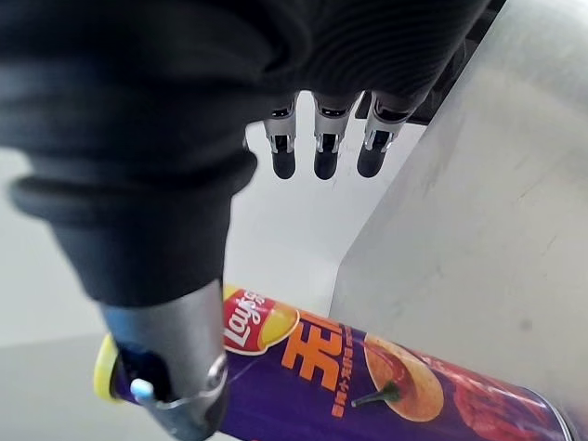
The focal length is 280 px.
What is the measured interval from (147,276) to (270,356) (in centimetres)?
6.7

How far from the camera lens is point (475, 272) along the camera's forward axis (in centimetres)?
24.8

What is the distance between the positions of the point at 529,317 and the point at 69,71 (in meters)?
0.248

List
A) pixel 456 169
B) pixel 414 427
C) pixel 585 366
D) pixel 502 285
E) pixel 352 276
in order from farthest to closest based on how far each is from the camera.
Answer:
pixel 352 276 > pixel 456 169 > pixel 502 285 > pixel 585 366 > pixel 414 427

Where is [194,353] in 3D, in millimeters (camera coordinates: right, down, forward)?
(-25, 33, 69)

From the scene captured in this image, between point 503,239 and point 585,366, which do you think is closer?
point 585,366

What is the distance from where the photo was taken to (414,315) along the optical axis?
325 millimetres

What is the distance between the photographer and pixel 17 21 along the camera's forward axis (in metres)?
0.034

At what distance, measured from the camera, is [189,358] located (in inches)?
2.70

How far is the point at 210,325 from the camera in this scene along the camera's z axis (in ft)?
0.230

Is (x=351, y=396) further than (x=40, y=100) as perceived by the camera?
Yes

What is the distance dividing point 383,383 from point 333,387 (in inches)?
0.80

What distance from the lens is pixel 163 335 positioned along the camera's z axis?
64 mm

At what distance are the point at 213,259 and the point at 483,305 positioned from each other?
24.3 cm

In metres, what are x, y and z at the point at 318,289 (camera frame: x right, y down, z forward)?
(0.065, 0.187, 0.756)

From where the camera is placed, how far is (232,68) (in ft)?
0.157

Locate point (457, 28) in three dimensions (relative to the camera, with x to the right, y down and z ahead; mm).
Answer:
(36, -42, 63)

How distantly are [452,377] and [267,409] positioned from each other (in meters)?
0.081

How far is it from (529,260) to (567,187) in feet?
0.174

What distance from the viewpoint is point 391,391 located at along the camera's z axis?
0.107m

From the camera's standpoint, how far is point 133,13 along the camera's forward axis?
0.036 m

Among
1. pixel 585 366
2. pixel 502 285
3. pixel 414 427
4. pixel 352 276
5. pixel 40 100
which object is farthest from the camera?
pixel 352 276

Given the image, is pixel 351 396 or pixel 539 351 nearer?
pixel 351 396
